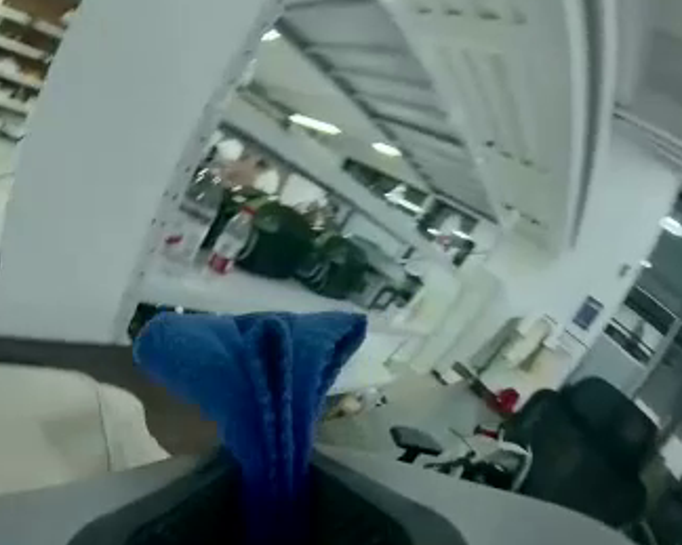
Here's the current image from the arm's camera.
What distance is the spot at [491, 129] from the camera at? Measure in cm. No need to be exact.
Approximately 304 centimetres
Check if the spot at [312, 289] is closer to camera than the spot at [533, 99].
Yep
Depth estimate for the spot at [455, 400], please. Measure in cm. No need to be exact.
Approximately 399 centimetres
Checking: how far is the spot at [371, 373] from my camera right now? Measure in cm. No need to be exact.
Approximately 206 centimetres
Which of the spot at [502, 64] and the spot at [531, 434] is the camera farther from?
The spot at [502, 64]
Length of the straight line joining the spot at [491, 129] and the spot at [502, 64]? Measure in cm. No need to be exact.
Approximately 106 centimetres
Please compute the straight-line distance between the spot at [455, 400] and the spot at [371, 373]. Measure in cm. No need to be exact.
Approximately 254 centimetres
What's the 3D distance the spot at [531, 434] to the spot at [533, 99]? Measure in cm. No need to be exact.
Approximately 238 centimetres
